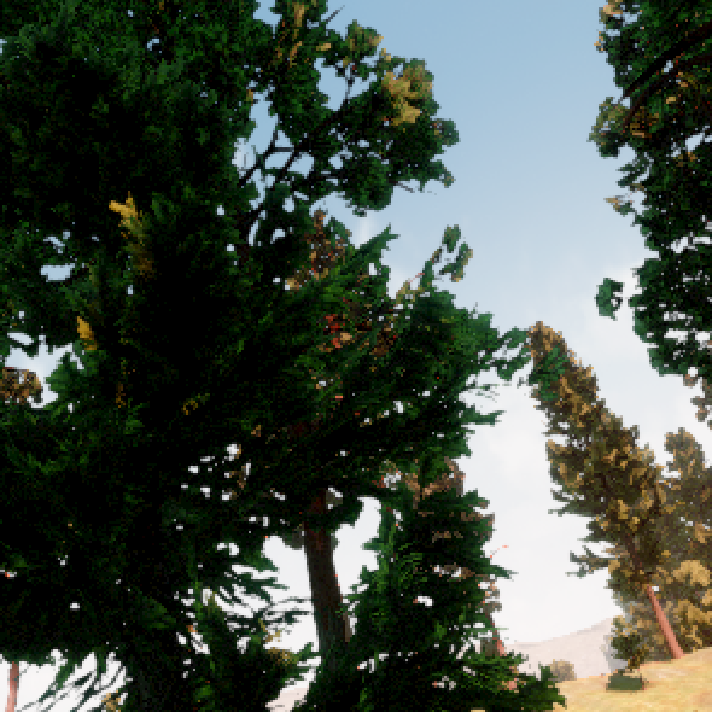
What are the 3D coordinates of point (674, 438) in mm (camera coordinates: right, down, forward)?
(28393, 7785, 72924)

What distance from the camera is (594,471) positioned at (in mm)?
54404

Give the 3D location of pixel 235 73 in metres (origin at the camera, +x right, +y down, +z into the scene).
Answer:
(-1.82, -4.07, 11.41)

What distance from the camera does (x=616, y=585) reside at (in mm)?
49618

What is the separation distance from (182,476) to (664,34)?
1086 cm

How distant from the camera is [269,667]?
4.07 meters

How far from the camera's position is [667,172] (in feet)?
71.4

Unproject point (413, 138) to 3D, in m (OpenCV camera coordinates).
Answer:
(1.00, -4.06, 15.16)

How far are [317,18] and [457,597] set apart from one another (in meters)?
11.1

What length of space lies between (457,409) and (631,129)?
21.5 m

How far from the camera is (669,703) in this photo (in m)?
36.1

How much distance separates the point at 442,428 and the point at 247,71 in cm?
843

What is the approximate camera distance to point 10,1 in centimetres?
1426

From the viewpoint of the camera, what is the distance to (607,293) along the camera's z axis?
2194 cm

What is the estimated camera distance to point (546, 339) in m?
59.0

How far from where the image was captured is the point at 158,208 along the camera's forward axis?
430 cm
